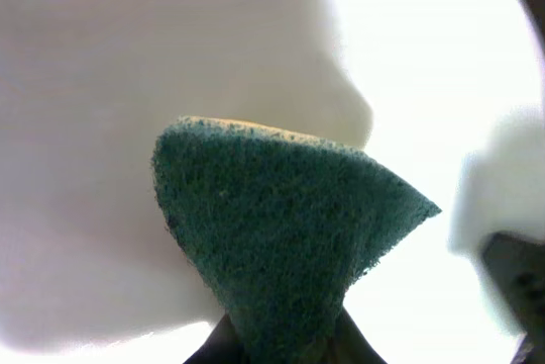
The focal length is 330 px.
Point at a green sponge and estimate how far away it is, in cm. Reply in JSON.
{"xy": [284, 243], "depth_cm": 6.3}
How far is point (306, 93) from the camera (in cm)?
8.5
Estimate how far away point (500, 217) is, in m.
0.12
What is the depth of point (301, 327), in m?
0.06
